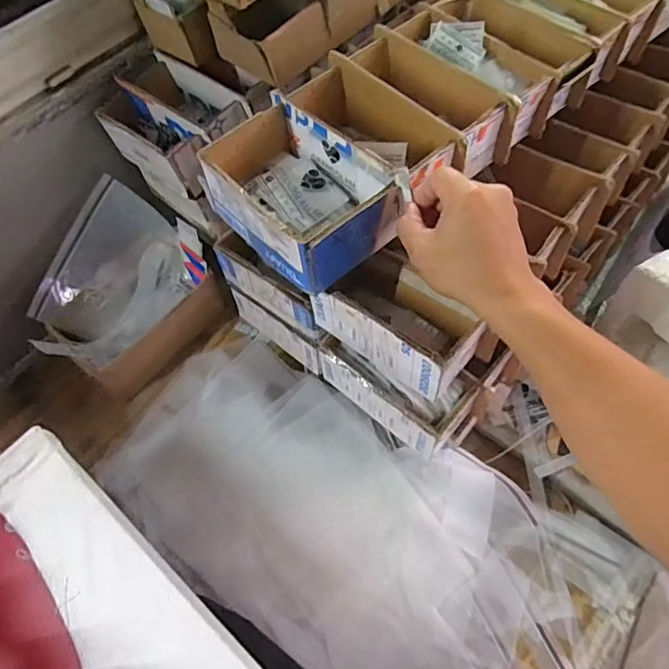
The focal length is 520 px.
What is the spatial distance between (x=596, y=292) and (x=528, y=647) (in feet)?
1.526

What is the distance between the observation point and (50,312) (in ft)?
2.285

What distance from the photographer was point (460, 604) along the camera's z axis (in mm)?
586

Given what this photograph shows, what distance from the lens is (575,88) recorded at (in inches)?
21.73

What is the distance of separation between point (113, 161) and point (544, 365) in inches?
24.76

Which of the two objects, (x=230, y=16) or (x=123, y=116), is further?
(x=123, y=116)

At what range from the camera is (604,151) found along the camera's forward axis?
56.6 cm

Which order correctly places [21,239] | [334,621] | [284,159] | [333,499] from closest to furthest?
[284,159] < [334,621] < [333,499] < [21,239]

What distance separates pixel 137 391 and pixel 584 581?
613mm

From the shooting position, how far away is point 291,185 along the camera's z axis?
0.492 m

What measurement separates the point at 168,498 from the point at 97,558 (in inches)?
7.70

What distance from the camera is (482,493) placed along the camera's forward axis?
592 millimetres

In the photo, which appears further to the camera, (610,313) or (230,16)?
(610,313)

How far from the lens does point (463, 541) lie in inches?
24.01

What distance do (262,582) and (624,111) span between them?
0.672m

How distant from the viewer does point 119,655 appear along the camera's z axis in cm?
42.7

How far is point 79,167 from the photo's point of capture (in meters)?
0.698

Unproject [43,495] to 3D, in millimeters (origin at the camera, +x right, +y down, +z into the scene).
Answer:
(-274, 152, 489)

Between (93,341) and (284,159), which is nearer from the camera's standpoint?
(284,159)

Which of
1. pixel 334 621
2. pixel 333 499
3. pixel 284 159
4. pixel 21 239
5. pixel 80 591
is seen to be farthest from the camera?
pixel 21 239

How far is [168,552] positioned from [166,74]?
0.622 m

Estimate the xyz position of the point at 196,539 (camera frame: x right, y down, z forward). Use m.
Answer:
(-0.168, 0.249, 0.632)

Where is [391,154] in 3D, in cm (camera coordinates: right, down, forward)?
(5.1, -16.1, 46.5)
